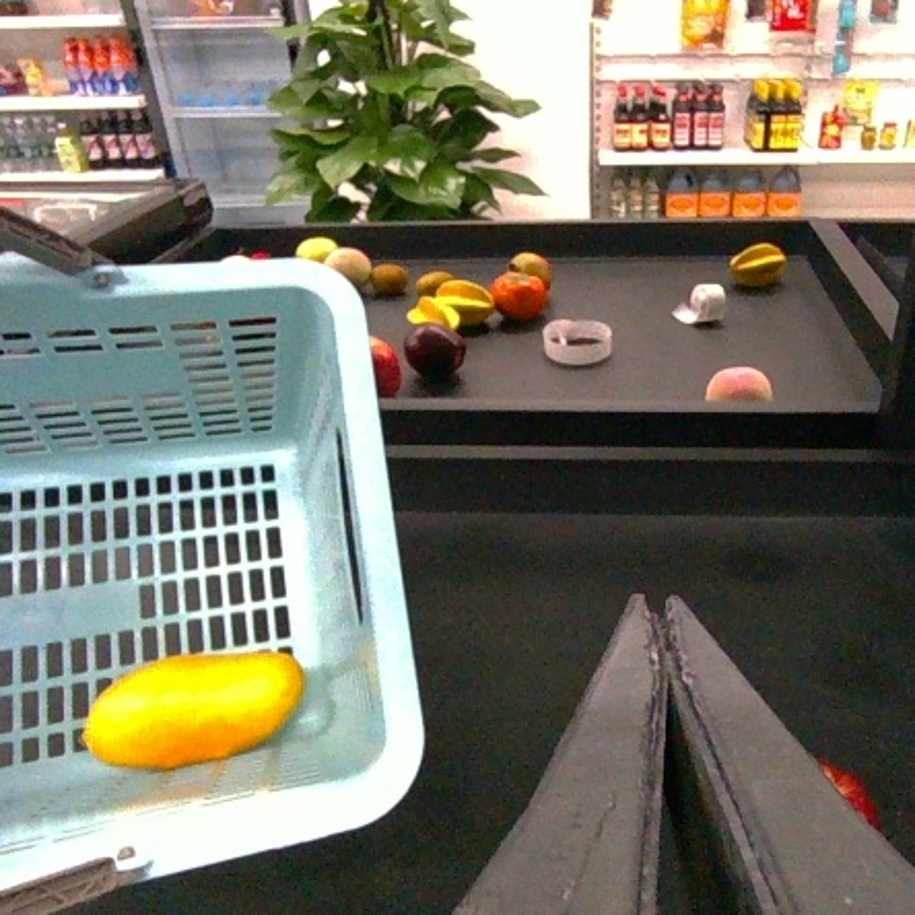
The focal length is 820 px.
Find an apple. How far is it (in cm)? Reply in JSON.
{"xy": [390, 359], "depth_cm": 105.0}
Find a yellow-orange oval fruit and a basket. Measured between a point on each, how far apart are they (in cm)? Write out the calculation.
Yellow-orange oval fruit: at (184, 709), depth ≈ 47.3 cm
Basket: at (157, 483), depth ≈ 55.9 cm
Offset across the image ≈ 13.9 cm
Depth offset = 55.9 - 47.3 = 8.6 cm
Straight-line distance = √(offset across the image² + depth offset²) = √(13.9² + 8.6²) = 16.3 cm
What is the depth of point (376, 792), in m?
0.365
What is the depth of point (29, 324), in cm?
41.1
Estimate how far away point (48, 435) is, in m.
0.512
